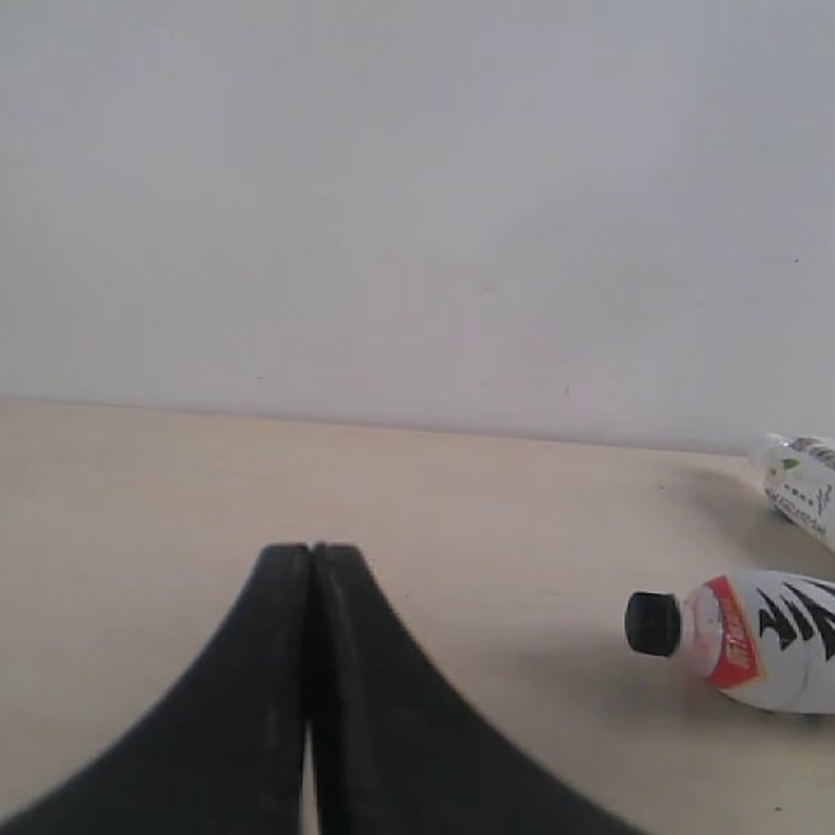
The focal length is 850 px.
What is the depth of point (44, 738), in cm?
39.3
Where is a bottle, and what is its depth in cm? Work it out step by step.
Location: (778, 639)
Edge pixels: (747, 571), (747, 703)
Apparent size = 703 − 571 = 132 px
Physical size ≈ 6.1 cm
Depth = focal length × physical size / apparent size = 850 × 6.1 / 132 = 39.3 cm
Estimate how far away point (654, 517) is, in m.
0.616
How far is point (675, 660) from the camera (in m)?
0.470
